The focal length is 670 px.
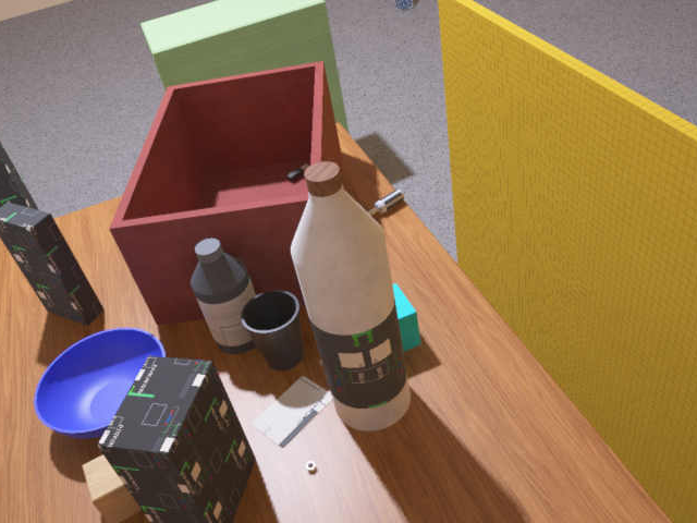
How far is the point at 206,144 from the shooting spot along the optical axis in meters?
1.156

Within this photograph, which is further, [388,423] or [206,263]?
[206,263]

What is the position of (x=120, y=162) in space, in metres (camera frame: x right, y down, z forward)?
(-0.947, -0.410, 2.783)

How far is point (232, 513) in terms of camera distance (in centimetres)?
67.8

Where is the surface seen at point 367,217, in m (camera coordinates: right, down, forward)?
(0.017, -0.039, 0.601)

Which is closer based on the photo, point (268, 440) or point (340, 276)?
point (340, 276)

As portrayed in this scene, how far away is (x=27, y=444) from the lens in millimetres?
800

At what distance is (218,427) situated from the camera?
642mm

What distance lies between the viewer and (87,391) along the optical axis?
2.757ft

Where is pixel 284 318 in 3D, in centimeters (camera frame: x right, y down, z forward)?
(-7.9, 7.1, 83.4)

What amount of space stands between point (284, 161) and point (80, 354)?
0.499 meters

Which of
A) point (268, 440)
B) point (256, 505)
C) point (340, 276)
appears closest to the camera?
point (340, 276)

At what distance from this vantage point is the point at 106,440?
1.887 ft

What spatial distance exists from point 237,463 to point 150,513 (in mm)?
95

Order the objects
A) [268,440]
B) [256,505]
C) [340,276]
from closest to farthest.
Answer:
[340,276] → [256,505] → [268,440]

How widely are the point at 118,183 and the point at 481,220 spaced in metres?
1.758

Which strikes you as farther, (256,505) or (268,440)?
(268,440)

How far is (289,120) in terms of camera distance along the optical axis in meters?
1.129

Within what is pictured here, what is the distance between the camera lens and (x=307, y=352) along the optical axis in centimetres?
83.8

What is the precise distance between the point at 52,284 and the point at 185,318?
0.185 metres

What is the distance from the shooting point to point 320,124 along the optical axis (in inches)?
36.24

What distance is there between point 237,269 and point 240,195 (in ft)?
1.147

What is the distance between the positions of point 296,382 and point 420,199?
59.89 inches
